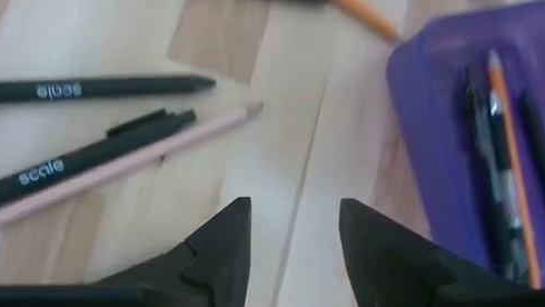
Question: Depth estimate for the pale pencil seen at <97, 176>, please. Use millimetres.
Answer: Depth: 165 millimetres.

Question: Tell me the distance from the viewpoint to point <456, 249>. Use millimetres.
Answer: Roughly 201 millimetres.

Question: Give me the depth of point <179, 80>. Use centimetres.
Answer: Estimated at 18.0 centimetres.

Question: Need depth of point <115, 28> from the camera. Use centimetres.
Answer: Depth: 17.9 centimetres.

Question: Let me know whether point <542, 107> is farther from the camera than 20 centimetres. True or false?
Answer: True.

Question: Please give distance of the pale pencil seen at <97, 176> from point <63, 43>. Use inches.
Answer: Around 2.7 inches, point to point.

